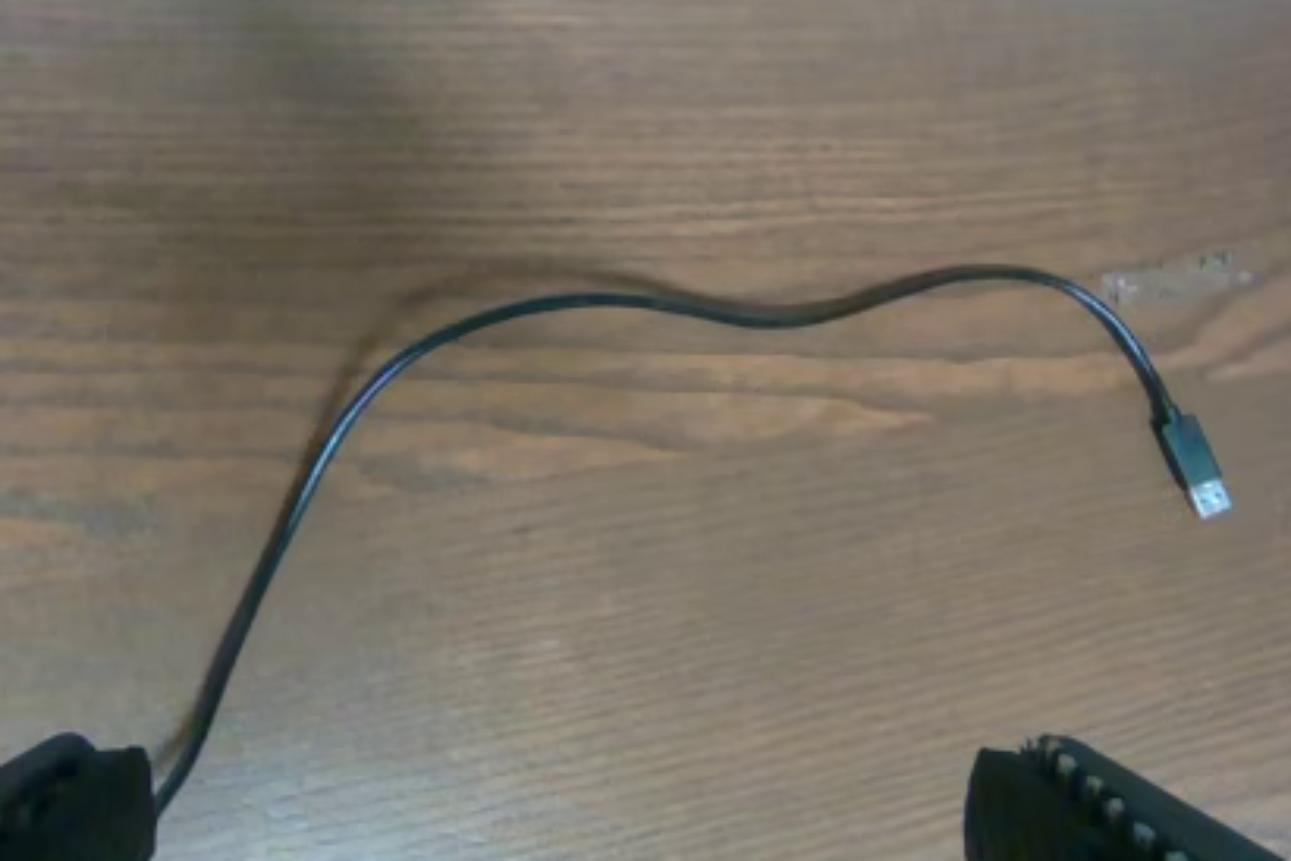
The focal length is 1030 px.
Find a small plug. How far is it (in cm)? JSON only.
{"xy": [1182, 441], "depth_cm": 40.6}
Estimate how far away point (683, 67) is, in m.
0.379
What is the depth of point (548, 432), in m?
0.333
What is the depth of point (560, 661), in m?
0.318
